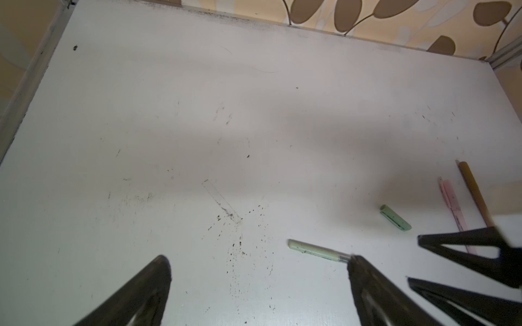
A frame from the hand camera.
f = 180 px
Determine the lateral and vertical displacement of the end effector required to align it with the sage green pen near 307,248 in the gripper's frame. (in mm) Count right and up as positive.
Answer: +75, -153
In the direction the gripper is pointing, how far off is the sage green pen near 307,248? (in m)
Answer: 0.136
